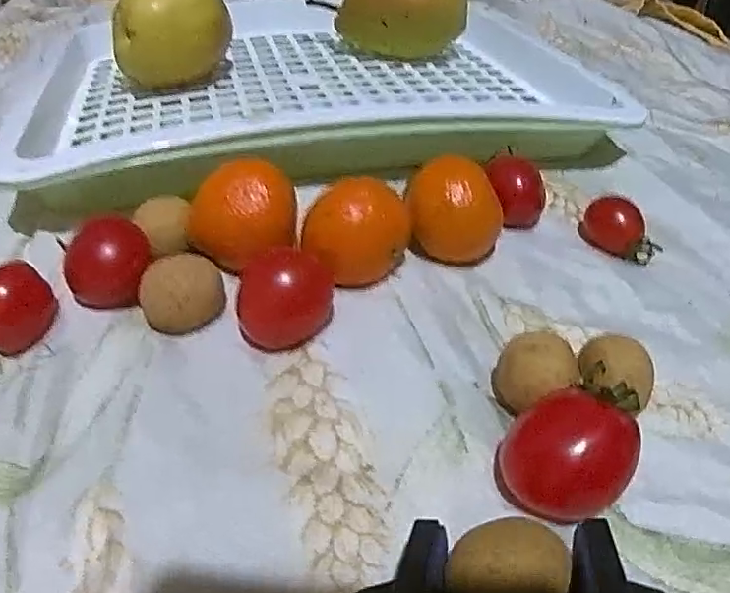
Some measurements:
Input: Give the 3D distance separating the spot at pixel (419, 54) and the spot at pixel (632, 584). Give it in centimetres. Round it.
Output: ~35 centimetres
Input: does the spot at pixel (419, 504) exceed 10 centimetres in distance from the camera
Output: yes
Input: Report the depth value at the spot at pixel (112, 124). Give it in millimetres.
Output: ~291 millimetres
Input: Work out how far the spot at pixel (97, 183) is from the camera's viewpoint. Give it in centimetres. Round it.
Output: ~22 centimetres
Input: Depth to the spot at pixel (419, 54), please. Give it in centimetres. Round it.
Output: ~37 centimetres
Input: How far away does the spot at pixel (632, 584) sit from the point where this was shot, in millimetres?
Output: ~83 millimetres
